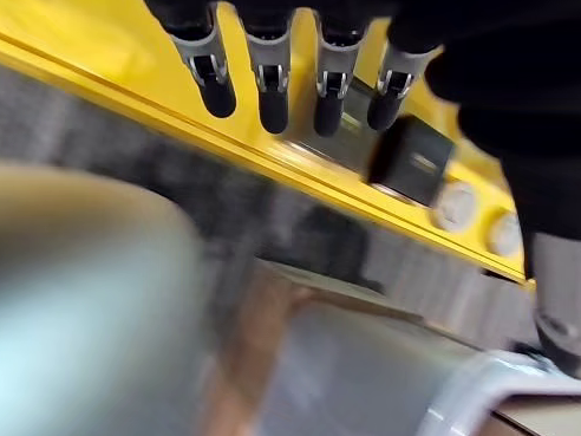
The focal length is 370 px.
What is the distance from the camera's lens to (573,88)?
7.6cm

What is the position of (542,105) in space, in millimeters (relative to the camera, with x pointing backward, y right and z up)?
(-85, 60, 27)

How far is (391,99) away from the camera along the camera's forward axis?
0.174 metres

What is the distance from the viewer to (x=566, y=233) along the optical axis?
14.1 cm

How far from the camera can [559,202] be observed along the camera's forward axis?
12.6 cm

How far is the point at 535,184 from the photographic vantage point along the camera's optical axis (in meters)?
0.123

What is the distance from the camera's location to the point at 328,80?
16.4 centimetres

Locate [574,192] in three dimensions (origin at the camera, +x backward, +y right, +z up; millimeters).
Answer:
(-118, 95, 9)

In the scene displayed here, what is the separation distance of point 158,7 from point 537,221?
0.499 ft

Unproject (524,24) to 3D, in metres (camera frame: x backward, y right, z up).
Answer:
(-0.062, 0.040, 0.033)

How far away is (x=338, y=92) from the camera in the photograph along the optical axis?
6.90 inches

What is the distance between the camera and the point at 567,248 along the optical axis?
148 mm

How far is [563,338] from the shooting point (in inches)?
7.87
